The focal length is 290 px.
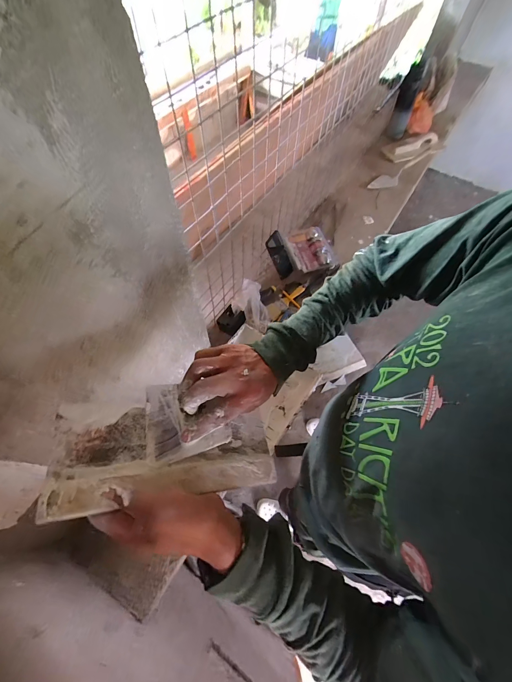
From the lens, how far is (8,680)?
36.1 centimetres

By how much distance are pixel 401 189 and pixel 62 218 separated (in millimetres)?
1474

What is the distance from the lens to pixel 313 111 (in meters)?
0.856

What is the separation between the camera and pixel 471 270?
0.949 ft

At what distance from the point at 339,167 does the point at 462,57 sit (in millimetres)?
1282

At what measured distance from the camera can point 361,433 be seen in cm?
35.0

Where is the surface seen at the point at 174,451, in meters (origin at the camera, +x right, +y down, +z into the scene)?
(-0.093, 0.126, 0.330)

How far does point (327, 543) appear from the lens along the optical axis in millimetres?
499

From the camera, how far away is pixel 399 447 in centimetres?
27.6

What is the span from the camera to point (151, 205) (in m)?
0.410

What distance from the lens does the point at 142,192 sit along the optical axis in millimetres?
388

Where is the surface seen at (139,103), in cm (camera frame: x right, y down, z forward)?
(-13.0, -26.4, 32.3)

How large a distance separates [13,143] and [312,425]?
4.777 ft

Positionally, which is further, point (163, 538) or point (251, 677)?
point (251, 677)

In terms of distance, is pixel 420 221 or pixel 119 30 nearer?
pixel 119 30

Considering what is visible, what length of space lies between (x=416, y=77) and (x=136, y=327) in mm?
1856

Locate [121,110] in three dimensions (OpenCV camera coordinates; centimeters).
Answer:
(-14.5, -24.9, 31.3)

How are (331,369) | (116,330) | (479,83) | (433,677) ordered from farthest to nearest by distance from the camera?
(479,83), (331,369), (116,330), (433,677)

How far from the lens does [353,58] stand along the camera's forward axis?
1.157 meters

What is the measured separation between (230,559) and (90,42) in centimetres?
49.4

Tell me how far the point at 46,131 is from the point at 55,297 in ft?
0.588

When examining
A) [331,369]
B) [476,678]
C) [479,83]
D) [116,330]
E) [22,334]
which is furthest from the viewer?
[479,83]

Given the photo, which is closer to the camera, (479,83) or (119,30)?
(119,30)
